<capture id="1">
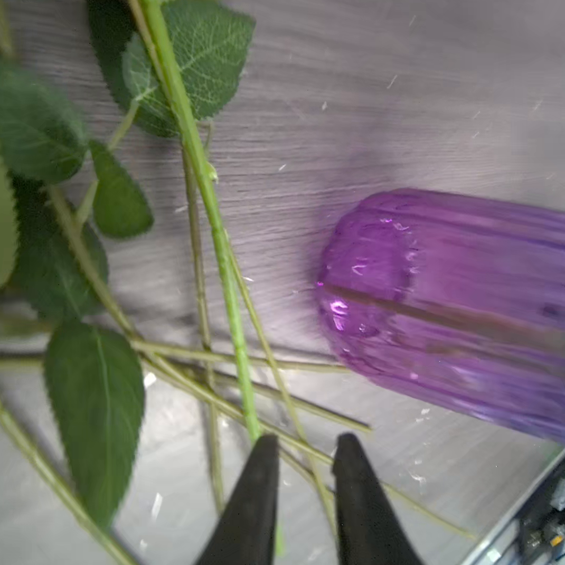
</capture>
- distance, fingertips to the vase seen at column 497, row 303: 91 mm
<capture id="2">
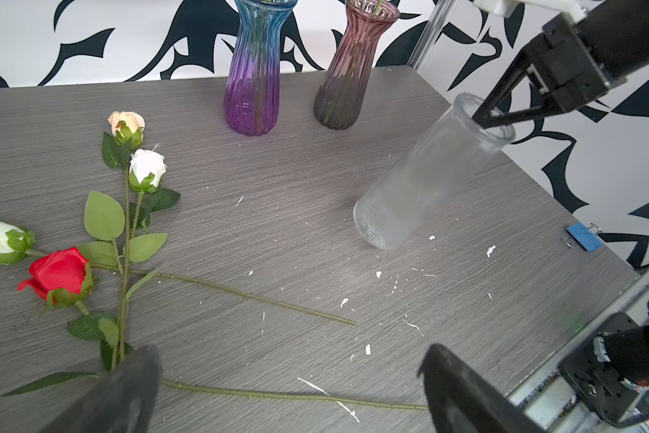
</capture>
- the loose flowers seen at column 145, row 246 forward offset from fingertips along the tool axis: 246 mm
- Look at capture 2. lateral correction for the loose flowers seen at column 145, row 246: left
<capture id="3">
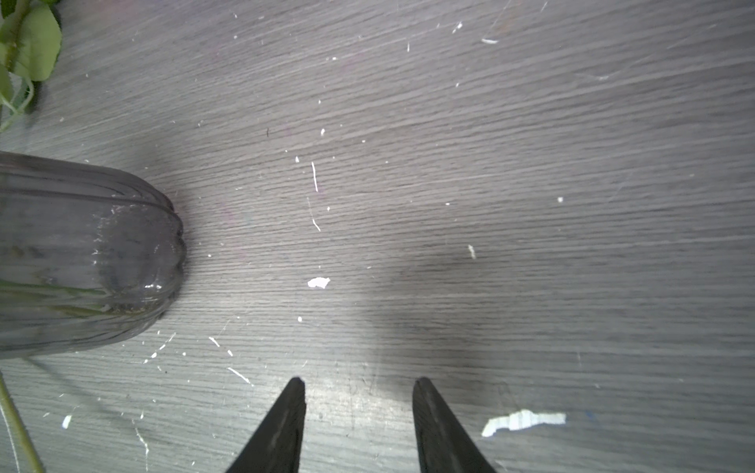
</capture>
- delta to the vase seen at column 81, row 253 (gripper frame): left: 138 mm, up: 23 mm and forward: 54 mm
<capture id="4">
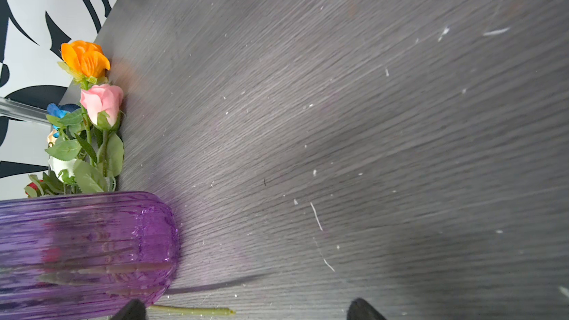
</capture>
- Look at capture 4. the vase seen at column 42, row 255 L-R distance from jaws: left: 143 mm
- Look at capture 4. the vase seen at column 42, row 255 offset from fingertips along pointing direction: 60 mm
